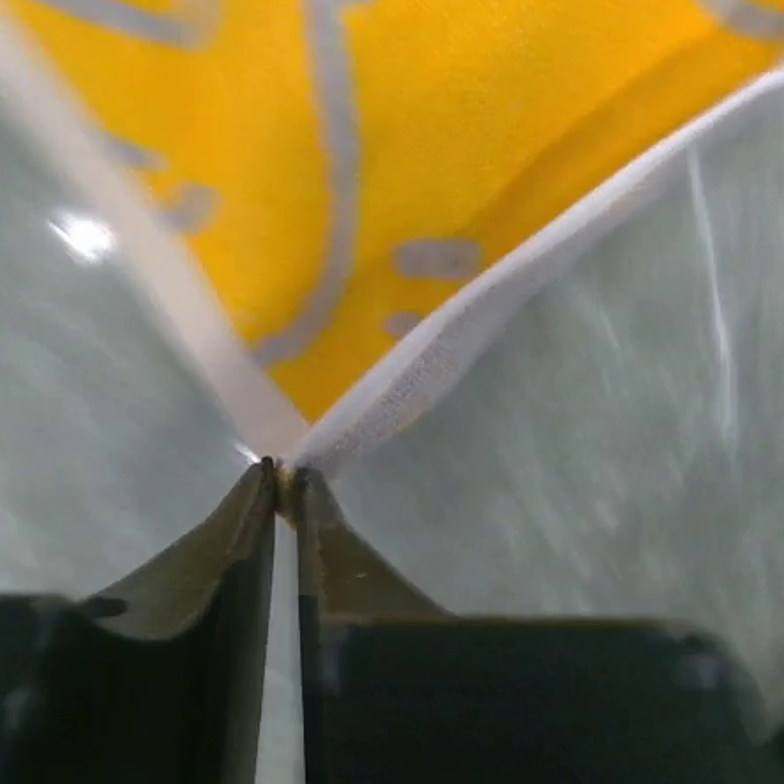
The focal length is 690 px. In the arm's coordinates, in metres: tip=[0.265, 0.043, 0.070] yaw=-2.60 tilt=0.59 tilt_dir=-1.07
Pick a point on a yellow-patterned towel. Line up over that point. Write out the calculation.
Yellow-patterned towel: at (350, 142)
Where the gripper would land: (292, 395)
Gap right in the image ≈ 0.016 m
Gap up in the image ≈ 0.075 m
Image right, in the arm's axes = (cos(yaw), sin(yaw)) = (cos(-2.60), sin(-2.60)) = (-0.857, -0.516)
Image up, in the arm's axes = (-sin(yaw), cos(yaw)) = (0.516, -0.857)
Move = gap right · image right + gap up · image up = 0.016 · (-0.857, -0.516) + 0.075 · (0.516, -0.857) = (0.025, -0.073) m
New position = tip + move = (0.265, 0.043) + (0.025, -0.073) = (0.290, -0.030) m
Length of the move = √(0.025² + (-0.073)²) = 0.077 m
Lined up already (within 0.02 m)? 0.077 ≥ 0.02, so no
